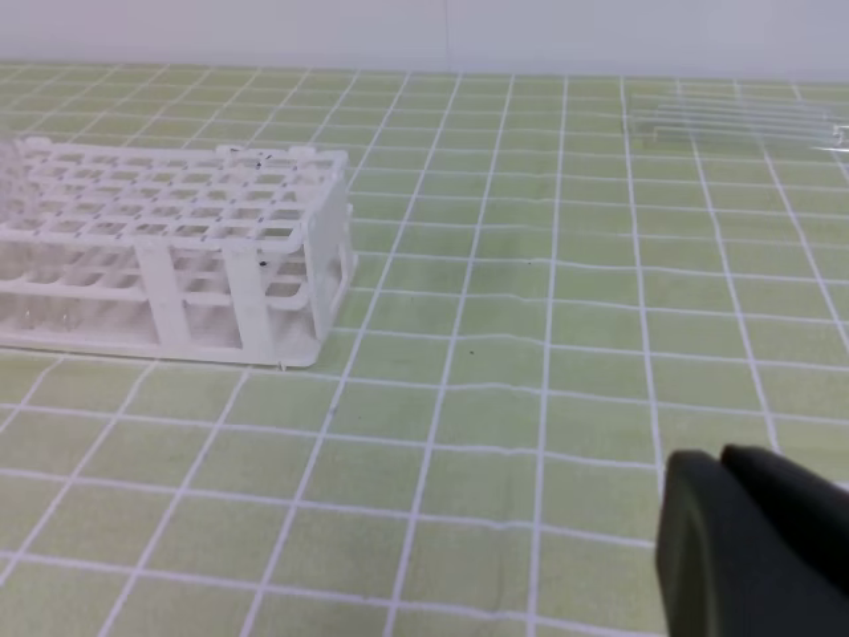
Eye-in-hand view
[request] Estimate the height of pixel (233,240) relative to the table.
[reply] 6.6cm.
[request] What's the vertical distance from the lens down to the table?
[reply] 23.3cm.
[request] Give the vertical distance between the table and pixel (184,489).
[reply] 0.0cm.
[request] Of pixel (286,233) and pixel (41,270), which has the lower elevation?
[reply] Pixel (41,270).
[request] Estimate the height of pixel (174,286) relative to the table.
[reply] 4.3cm.
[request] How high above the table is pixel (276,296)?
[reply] 3.9cm.
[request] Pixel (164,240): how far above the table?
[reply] 6.6cm.
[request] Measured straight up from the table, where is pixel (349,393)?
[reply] 0.0cm.
